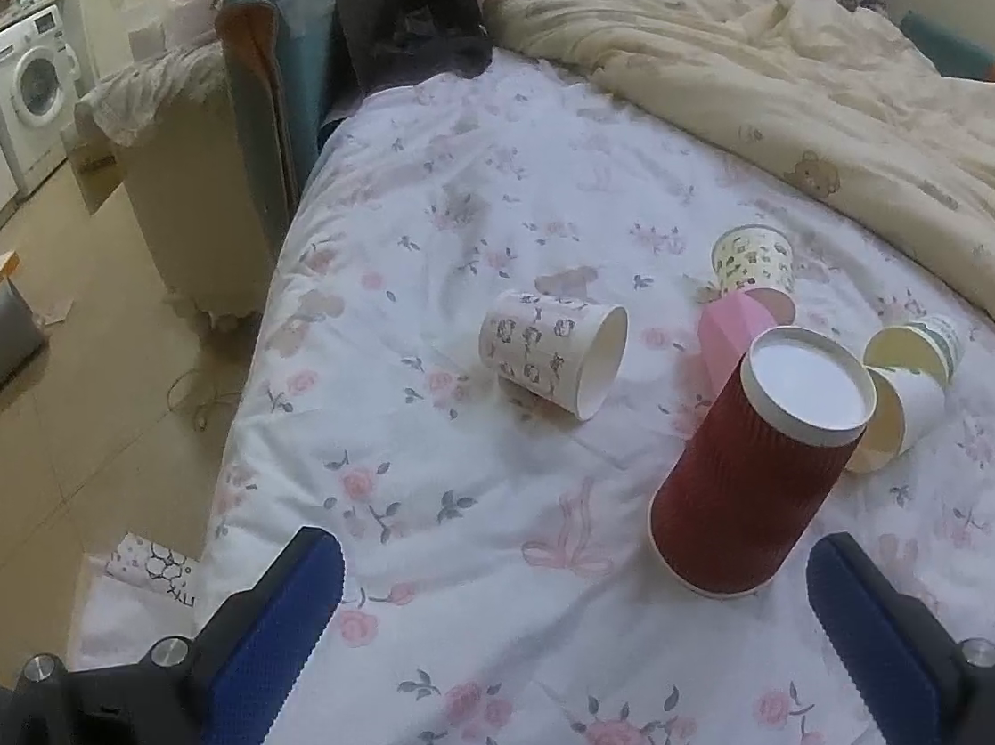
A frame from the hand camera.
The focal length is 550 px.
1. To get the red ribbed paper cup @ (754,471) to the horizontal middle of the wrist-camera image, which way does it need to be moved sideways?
left
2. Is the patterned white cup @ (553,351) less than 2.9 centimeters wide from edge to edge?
Nope
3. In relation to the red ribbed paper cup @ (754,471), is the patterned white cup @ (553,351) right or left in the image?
left
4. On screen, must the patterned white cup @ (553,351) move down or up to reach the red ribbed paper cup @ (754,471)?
down
